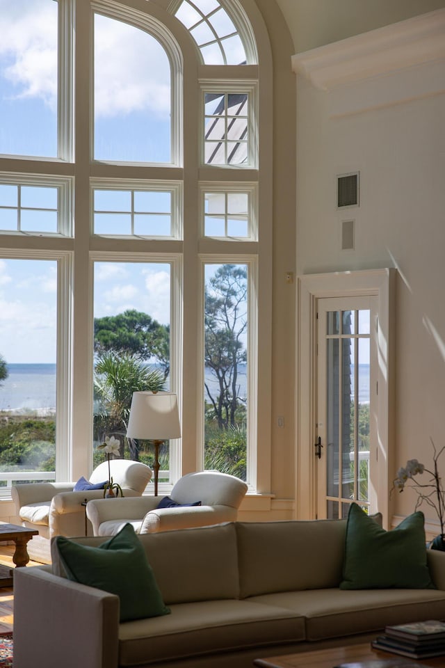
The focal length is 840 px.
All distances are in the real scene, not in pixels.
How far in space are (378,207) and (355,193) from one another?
29cm

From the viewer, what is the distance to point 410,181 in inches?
275

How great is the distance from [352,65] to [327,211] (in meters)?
1.28

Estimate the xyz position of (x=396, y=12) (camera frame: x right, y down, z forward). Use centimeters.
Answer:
(144, -267, 696)

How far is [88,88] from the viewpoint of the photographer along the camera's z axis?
7.80 m

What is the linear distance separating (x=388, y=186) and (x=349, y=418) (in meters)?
2.05

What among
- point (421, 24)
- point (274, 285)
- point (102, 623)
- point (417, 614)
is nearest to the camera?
point (102, 623)

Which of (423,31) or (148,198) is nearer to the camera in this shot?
(423,31)

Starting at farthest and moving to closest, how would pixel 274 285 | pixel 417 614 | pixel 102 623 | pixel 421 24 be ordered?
pixel 274 285, pixel 421 24, pixel 417 614, pixel 102 623

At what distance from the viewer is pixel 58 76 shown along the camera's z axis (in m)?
7.86

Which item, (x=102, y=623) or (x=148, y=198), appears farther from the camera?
(x=148, y=198)

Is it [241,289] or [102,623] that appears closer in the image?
[102,623]

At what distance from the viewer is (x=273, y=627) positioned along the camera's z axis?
3.92 m

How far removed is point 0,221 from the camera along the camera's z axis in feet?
25.3

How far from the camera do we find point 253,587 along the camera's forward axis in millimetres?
4406

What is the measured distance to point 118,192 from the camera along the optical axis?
313 inches

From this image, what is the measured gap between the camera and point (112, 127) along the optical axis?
7973 millimetres

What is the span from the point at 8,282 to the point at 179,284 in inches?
62.4

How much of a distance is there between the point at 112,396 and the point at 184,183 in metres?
2.12

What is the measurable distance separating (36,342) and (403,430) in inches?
135

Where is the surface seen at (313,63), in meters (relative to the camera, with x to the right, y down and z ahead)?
(0.82, -2.41, 7.51)

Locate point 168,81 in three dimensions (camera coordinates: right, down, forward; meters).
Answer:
(-0.52, -2.43, 8.09)

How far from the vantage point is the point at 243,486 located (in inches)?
250
